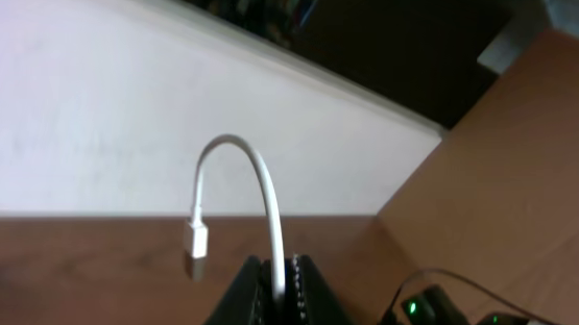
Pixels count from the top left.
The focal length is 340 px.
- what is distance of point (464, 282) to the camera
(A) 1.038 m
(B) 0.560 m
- (A) 1.038 m
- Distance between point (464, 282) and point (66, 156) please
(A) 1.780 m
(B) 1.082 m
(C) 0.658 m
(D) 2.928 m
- (B) 1.082 m
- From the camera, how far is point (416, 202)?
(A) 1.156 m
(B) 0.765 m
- (A) 1.156 m
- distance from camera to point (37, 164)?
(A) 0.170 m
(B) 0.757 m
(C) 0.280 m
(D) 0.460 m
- (D) 0.460 m
